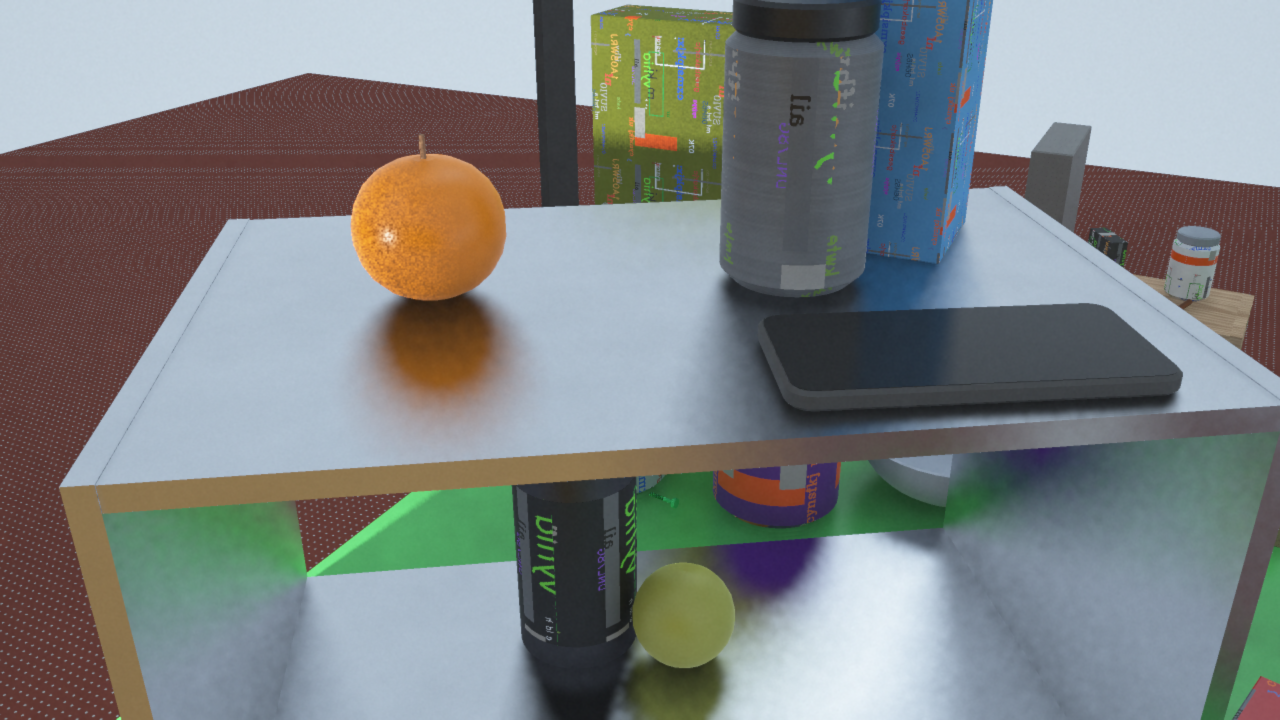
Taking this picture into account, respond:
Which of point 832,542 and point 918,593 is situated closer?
point 918,593

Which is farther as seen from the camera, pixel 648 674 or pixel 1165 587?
pixel 648 674

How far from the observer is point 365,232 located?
0.470m

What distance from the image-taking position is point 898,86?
51.1 centimetres

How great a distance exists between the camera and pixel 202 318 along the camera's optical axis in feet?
1.582

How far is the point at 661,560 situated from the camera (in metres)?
0.716

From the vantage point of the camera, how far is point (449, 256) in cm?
46.8

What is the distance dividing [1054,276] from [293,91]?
6.098 meters

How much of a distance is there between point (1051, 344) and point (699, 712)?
28.0 cm

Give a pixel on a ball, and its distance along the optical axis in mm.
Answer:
(683, 615), 594 mm

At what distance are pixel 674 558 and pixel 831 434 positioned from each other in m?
0.346

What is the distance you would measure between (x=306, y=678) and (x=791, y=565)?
0.297m

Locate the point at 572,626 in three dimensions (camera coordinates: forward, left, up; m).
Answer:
(0.612, 0.037, -0.145)

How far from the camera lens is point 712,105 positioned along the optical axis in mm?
804

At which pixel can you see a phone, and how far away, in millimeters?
[961,357], 425 millimeters

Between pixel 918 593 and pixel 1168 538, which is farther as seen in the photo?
pixel 918 593

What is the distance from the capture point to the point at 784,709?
0.596 meters

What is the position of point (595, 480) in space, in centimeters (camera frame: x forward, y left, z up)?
(57.5, 2.3, -6.1)

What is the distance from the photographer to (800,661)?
2.065 feet
